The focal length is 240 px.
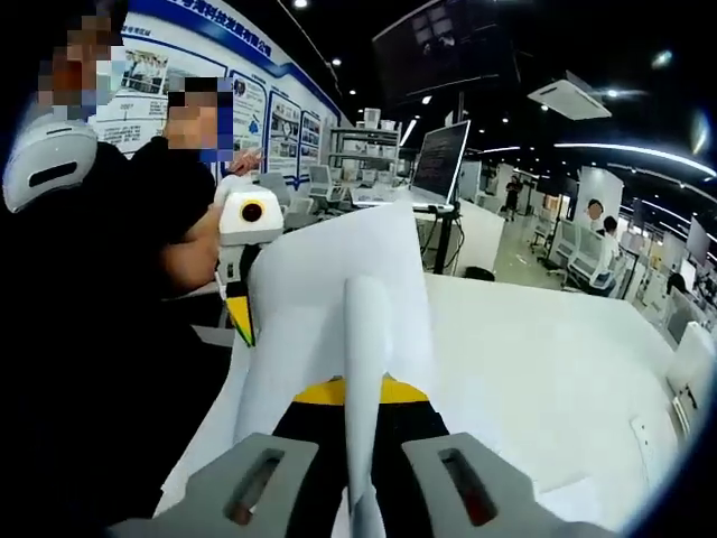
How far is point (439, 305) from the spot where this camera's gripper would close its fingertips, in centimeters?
30.7

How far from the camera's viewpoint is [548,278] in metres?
2.631

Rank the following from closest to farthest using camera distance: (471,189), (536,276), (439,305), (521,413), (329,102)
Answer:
(521,413), (439,305), (536,276), (471,189), (329,102)

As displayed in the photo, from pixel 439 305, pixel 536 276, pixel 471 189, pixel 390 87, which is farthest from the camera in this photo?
pixel 471 189

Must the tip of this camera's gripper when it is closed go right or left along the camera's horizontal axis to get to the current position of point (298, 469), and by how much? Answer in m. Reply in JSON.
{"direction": "left", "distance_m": 0.028}

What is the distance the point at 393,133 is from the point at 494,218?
3339 millimetres

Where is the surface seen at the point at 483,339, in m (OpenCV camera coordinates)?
(0.192, 0.103, 0.321)

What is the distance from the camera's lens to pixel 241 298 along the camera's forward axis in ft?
0.713

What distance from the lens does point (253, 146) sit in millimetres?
1951

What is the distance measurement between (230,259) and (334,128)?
15.932 feet

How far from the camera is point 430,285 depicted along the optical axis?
479 mm

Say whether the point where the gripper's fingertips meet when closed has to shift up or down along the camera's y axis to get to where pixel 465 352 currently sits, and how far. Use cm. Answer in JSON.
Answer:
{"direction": "down", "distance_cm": 5.7}

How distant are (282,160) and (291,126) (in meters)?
0.557

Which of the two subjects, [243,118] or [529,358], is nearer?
[529,358]

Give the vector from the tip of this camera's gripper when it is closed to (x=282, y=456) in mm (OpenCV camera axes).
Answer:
(-34, -1, -77)

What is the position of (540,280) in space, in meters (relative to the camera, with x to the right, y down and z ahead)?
(2.477, 0.112, 2.538)

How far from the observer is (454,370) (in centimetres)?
26.3

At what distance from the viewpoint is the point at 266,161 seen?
2.274 metres

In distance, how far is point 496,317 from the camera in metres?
0.376

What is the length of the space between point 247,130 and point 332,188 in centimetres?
183.8

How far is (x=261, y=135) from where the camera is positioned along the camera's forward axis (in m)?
2.034

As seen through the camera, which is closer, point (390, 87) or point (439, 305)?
point (439, 305)

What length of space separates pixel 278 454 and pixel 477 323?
1.252 ft

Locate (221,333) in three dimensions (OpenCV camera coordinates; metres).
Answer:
(-0.275, 0.121, 0.402)

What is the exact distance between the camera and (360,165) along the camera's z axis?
4.821 meters

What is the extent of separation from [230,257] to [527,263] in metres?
4.024

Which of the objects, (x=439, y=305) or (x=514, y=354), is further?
(x=439, y=305)
